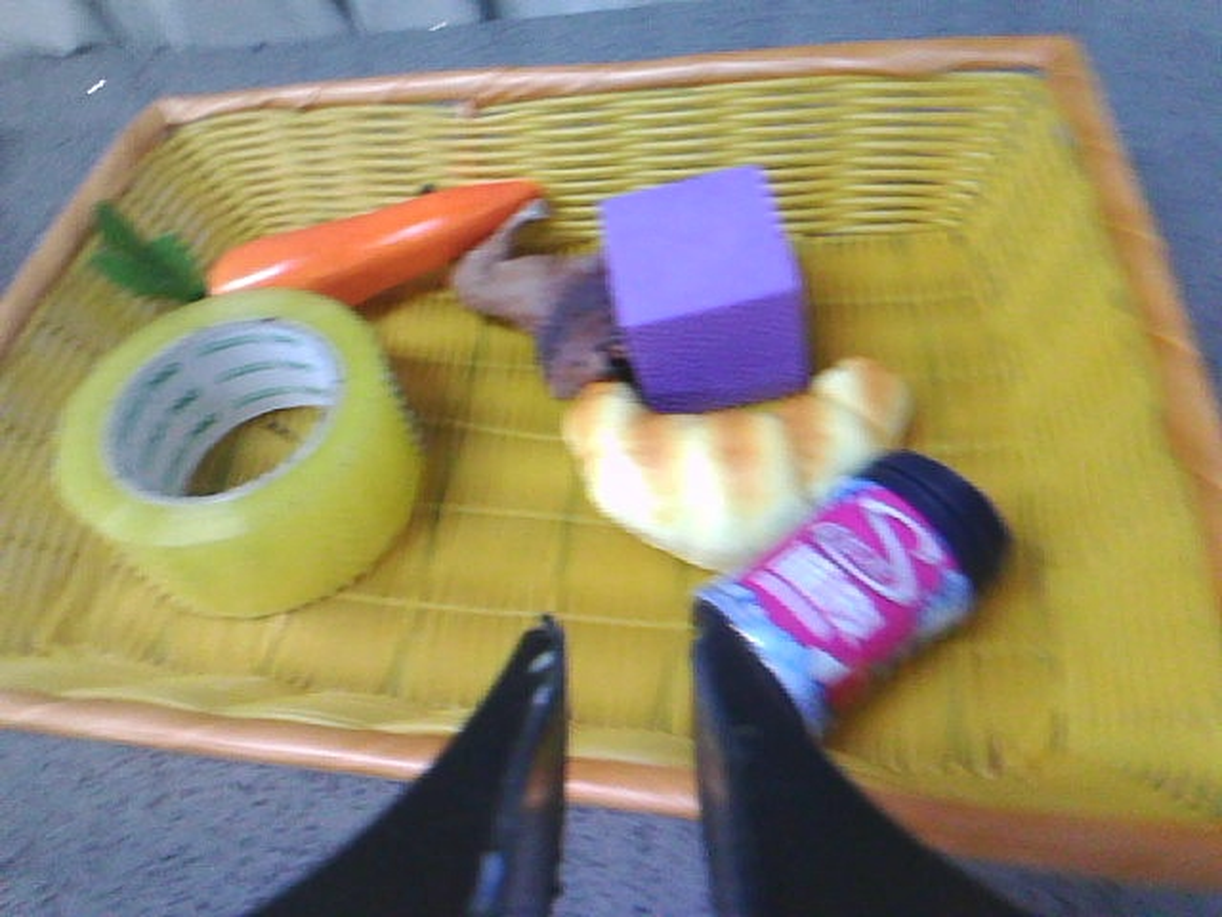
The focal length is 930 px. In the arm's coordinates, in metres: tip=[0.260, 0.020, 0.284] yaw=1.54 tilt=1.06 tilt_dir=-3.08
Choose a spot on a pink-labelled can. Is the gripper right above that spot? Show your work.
Pink-labelled can: pixel (860, 583)
Where the gripper would land: (623, 692)
Offset right in the picture ≈ 0.045 m
Offset up in the picture ≈ 0.074 m
Picture right, in the arm's axes = (cos(yaw), sin(yaw)) = (cos(1.54), sin(1.54)) = (0.031, 1.000)
Picture up, in the arm's axes = (-sin(yaw), cos(yaw)) = (-1.000, 0.031)
Move = offset right × picture right + offset up × picture up = 0.045 × (0.031, 1.000) + 0.074 × (-1.000, 0.031) = (-0.073, 0.047) m
New position = tip + move = (0.260, 0.020) + (-0.073, 0.047) = (0.187, 0.067) m
Length of the move = √((-0.073)² + 0.047²) = 0.087 m
Lined up (within 0.02 m)? 0.087 ≥ 0.02, so no
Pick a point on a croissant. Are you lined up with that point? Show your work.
Croissant: pixel (736, 461)
Where the gripper would land: (623, 692)
Offset right in the picture ≈ 0.017 m
Offset up in the picture ≈ 0.125 m
Picture right, in the arm's axes = (cos(yaw), sin(yaw)) = (cos(1.54), sin(1.54)) = (0.031, 1.000)
Picture up, in the arm's axes = (-sin(yaw), cos(yaw)) = (-1.000, 0.031)
Move = offset right × picture right + offset up × picture up = 0.017 × (0.031, 1.000) + 0.125 × (-1.000, 0.031) = (-0.124, 0.021) m
New position = tip + move = (0.260, 0.020) + (-0.124, 0.021) = (0.136, 0.041) m
Length of the move = √((-0.124)² + 0.021²) = 0.126 m
Lined up (within 0.02 m)? 0.126 ≥ 0.02, so no
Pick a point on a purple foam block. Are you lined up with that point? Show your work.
Purple foam block: pixel (705, 287)
Where the gripper would land: (623, 692)
Offset right in the picture ≈ 0.014 m
Offset up in the picture ≈ 0.181 m
Picture right, in the arm's axes = (cos(yaw), sin(yaw)) = (cos(1.54), sin(1.54)) = (0.031, 1.000)
Picture up, in the arm's axes = (-sin(yaw), cos(yaw)) = (-1.000, 0.031)
Move = offset right × picture right + offset up × picture up = 0.014 × (0.031, 1.000) + 0.181 × (-1.000, 0.031) = (-0.181, 0.020) m
New position = tip + move = (0.260, 0.020) + (-0.181, 0.020) = (0.079, 0.040) m
Length of the move = √((-0.181)² + 0.020²) = 0.182 m
Lined up (within 0.02 m)? 0.182 ≥ 0.02, so no
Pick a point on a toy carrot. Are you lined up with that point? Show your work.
Toy carrot: pixel (373, 237)
Where the gripper would land: (623, 692)
Offset right in the picture ≈ -0.116 m
Offset up in the picture ≈ 0.260 m
Picture right, in the arm's axes = (cos(yaw), sin(yaw)) = (cos(1.54), sin(1.54)) = (0.031, 1.000)
Picture up, in the arm's axes = (-sin(yaw), cos(yaw)) = (-1.000, 0.031)
Move = offset right × picture right + offset up × picture up = -0.116 × (0.031, 1.000) + 0.260 × (-1.000, 0.031) = (-0.264, -0.108) m
New position = tip + move = (0.260, 0.020) + (-0.264, -0.108) = (-0.004, -0.088) m
Length of the move = √((-0.264)² + (-0.108)²) = 0.285 m
Lined up (within 0.02 m)? 0.285 ≥ 0.02, so no
